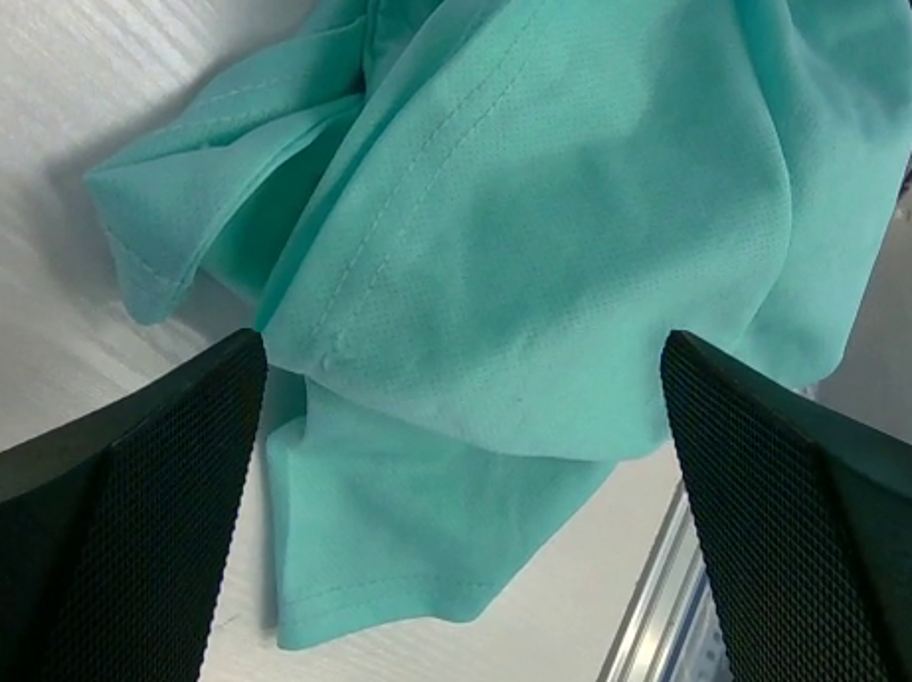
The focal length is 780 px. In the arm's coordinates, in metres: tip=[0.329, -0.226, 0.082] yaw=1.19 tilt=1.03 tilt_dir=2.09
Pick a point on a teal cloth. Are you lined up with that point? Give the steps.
Teal cloth: pixel (602, 115)
Where the gripper would land if it went straight down: (355, 326)
Gap right in the image ≈ 0.059 m
Gap up in the image ≈ 0.047 m
Image right, in the arm's axes = (cos(yaw), sin(yaw)) = (cos(1.19), sin(1.19)) = (0.372, 0.928)
Image up, in the arm's axes = (-sin(yaw), cos(yaw)) = (-0.928, 0.372)
Move = gap right × image right + gap up × image up = 0.059 × (0.372, 0.928) + 0.047 × (-0.928, 0.372) = (-0.022, 0.072) m
Target = tip + move = (0.329, -0.226) + (-0.022, 0.072) = (0.307, -0.154) m
Length of the move = √((-0.022)² + 0.072²) = 0.075 m
Lined up (within 0.02 m)? 0.075 ≥ 0.02, so no
